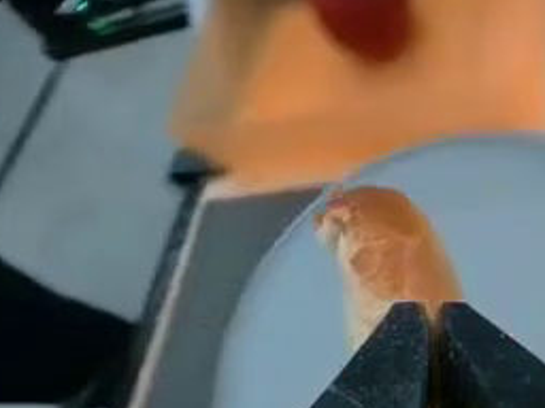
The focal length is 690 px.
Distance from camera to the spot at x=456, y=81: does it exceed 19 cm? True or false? true
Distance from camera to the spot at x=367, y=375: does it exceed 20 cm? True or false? false
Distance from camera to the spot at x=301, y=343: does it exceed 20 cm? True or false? true
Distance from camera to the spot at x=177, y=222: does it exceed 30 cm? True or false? true
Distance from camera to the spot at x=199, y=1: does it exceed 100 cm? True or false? false
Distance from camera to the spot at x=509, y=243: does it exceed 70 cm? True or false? false
